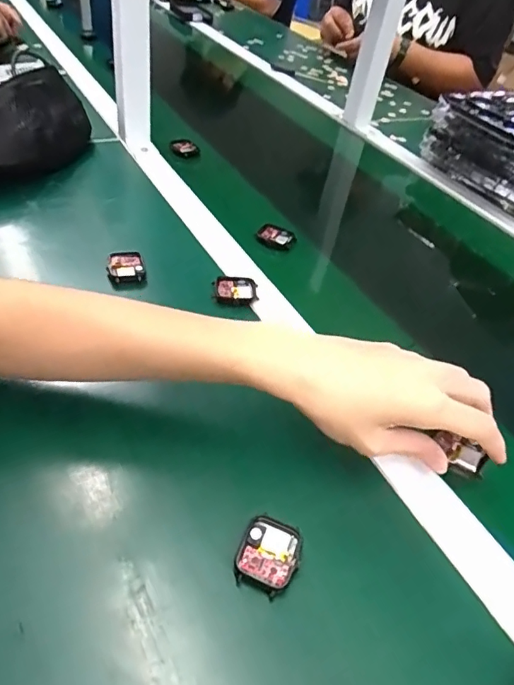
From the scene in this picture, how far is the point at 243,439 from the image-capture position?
1.417 ft

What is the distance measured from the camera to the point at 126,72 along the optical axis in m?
0.640

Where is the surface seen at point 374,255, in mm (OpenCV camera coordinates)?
(443, -328, 1868)

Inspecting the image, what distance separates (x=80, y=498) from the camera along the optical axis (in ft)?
1.125

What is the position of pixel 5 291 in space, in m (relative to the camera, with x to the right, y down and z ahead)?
(-0.174, -0.036, 0.337)

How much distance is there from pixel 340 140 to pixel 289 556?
873 mm

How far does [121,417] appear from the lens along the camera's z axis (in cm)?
42.1

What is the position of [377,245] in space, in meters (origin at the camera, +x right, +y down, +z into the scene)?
(0.452, -0.364, 1.856)

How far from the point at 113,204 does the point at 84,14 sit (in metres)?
1.850

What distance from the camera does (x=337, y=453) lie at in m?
0.415

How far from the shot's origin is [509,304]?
82.2 centimetres

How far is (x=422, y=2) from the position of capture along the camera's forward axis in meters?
1.185

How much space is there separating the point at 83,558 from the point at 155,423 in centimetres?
13.1

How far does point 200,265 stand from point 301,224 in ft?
3.367

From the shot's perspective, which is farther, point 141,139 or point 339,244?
point 339,244

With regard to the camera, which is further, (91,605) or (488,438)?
(488,438)

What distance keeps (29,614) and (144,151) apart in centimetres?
64.3

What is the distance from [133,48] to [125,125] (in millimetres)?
104

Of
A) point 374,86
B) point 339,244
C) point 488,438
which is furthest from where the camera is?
point 339,244

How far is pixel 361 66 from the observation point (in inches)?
33.72

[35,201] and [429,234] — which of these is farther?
[429,234]

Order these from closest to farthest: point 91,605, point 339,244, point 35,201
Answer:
point 91,605 < point 35,201 < point 339,244

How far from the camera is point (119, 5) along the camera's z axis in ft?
1.936
